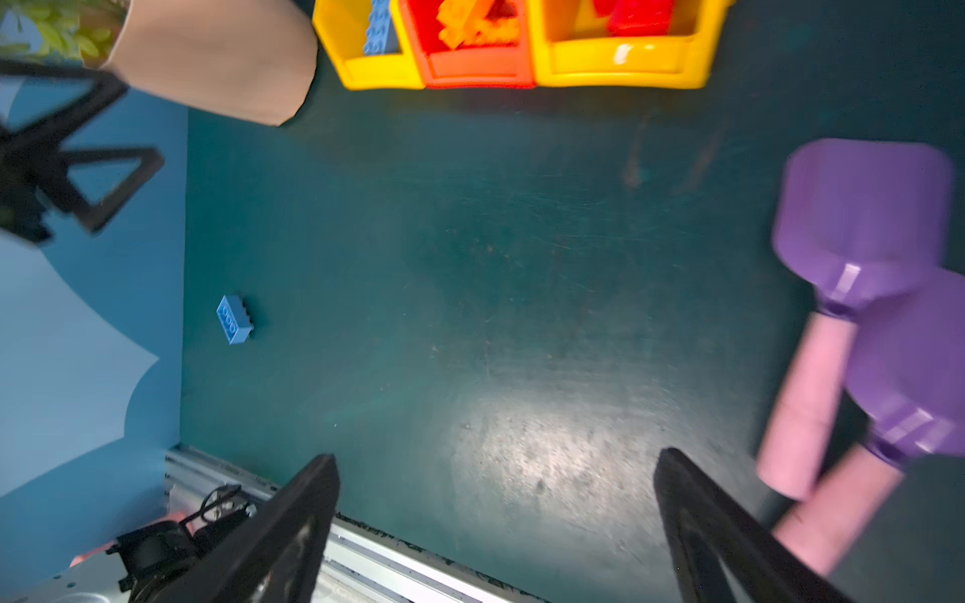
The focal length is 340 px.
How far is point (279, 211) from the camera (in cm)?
49.2
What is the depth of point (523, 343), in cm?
30.4
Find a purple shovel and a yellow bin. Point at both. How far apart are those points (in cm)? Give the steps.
Purple shovel: at (862, 212), depth ≈ 18.8 cm
Yellow bin: at (578, 57), depth ≈ 24.9 cm
Gap across the image ≈ 18.5 cm
Depth gap = 24.9 - 18.8 = 6.1 cm
Distance = sqrt(gap across the image^2 + depth gap^2) = sqrt(18.5^2 + 6.1^2) = 19.5 cm
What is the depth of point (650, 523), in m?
0.252
